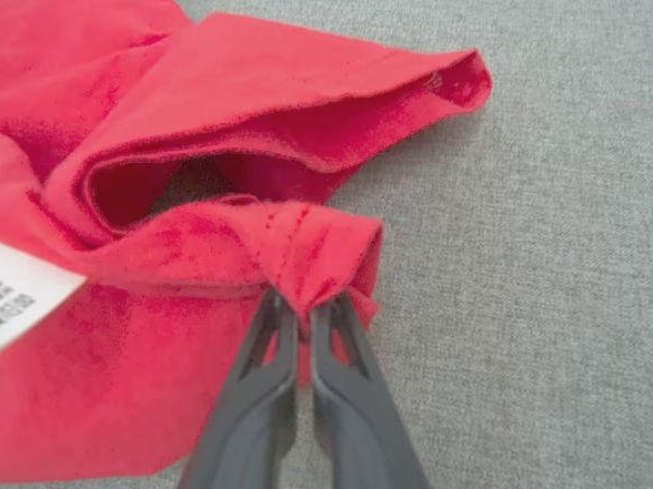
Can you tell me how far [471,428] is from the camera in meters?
0.141

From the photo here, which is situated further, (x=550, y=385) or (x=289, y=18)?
(x=289, y=18)

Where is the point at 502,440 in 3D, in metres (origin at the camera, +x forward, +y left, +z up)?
(0.139, -0.044, -0.050)

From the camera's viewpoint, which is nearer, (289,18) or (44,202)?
(44,202)

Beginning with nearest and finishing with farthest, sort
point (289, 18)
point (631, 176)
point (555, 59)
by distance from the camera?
point (631, 176)
point (555, 59)
point (289, 18)

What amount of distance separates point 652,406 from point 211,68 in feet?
0.475

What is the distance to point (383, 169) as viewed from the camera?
0.185 metres

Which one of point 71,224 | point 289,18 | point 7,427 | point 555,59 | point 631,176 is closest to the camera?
point 71,224

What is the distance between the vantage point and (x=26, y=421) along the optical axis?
145 mm

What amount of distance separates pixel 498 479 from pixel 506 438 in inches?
0.40

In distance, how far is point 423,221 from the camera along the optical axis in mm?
173

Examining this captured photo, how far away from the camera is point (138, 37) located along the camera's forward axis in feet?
0.643

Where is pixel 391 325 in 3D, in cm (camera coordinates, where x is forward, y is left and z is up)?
(15.6, -1.8, -2.3)

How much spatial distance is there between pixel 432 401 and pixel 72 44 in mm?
191

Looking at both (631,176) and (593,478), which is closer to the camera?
(593,478)

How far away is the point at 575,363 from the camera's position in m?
0.146

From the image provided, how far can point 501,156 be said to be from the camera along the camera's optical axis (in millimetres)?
183

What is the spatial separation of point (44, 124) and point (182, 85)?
70 millimetres

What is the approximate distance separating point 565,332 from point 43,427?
0.468 feet

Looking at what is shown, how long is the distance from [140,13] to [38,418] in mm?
152

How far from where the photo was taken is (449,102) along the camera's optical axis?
175mm

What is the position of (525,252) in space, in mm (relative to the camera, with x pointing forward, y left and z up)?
(164, -59, -2)

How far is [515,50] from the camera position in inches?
8.39
